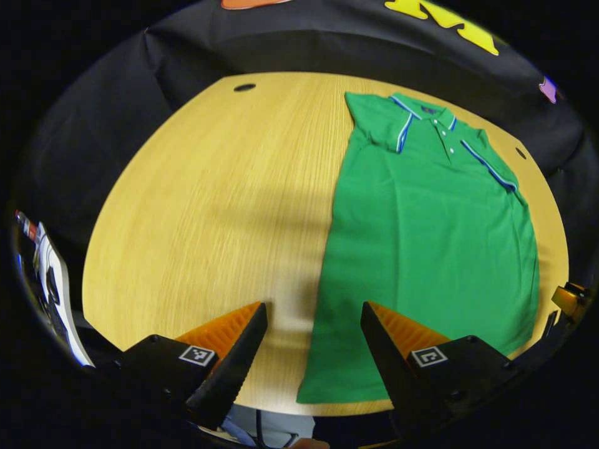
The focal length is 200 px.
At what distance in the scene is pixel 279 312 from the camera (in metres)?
0.15

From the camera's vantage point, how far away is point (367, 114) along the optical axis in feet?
0.88

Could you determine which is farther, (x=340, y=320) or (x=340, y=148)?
(x=340, y=148)

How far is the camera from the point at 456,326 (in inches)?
4.90

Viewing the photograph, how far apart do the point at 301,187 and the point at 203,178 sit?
0.393ft

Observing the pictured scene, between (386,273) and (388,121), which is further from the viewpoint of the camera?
(388,121)

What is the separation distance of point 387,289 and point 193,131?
36.9 cm

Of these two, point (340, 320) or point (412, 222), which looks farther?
point (412, 222)

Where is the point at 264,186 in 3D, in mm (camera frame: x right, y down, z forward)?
(-37, -46, 204)

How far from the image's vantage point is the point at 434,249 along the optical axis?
0.16 metres

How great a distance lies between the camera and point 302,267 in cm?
16.5

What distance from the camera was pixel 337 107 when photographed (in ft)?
0.94

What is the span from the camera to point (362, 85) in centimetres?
35.5

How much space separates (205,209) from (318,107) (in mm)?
264

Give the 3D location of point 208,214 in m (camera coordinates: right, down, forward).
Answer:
(-0.095, -0.012, 0.191)

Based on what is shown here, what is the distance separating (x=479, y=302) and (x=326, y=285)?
17.5 cm

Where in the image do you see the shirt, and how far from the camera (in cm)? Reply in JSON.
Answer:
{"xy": [427, 237], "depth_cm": 17.0}

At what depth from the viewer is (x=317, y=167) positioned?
216mm
